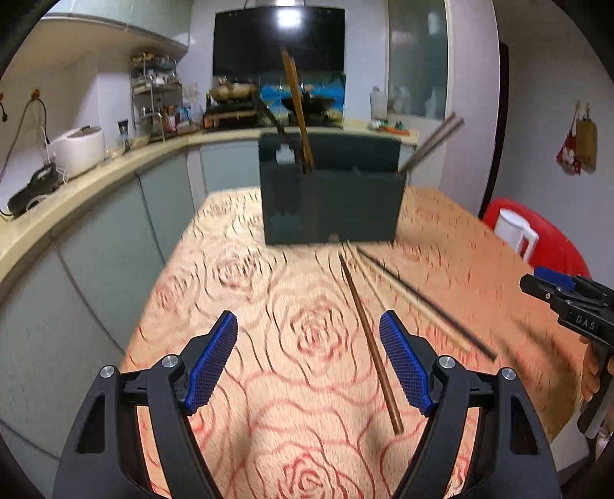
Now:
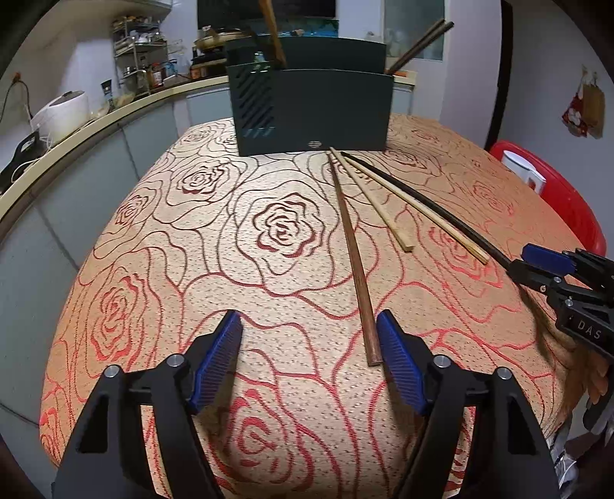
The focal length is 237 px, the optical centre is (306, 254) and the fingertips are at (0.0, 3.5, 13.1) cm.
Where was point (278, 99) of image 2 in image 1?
[306, 201]
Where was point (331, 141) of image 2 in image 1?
[347, 235]
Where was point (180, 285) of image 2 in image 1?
[241, 381]
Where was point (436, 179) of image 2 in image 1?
[436, 273]
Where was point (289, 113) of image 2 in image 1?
[314, 214]
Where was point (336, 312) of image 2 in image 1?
[360, 400]
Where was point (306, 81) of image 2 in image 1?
[330, 185]
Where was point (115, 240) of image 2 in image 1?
[162, 324]
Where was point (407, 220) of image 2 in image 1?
[410, 320]
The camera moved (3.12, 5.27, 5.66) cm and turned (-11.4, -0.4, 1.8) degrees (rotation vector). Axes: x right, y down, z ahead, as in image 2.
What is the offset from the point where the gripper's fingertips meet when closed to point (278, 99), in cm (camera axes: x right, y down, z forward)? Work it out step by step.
In image 1: (306, 201)
Lens distortion: too large to triangulate
Depth by eye ≈ 24.2 cm
Right of the camera ≈ -3.3 cm
Down from the camera ≈ -18.8 cm
Offset = (right, down, depth) - fingertips = (-3.3, -18.8, 24.2) - (0.0, 3.5, 13.1) = (-3.3, -22.3, 11.1) cm
Between the fingers? no
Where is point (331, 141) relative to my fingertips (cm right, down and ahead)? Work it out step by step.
In image 1: (347, 235)
Lens distortion: too large to triangulate
Depth by eye ≈ 29.2 cm
Right of the camera ≈ 3.4 cm
Down from the camera ≈ -15.3 cm
Offset = (right, down, depth) - fingertips = (3.4, -15.3, 29.2) - (0.0, 3.5, 13.1) = (3.4, -18.8, 16.1) cm
Between the fingers? no
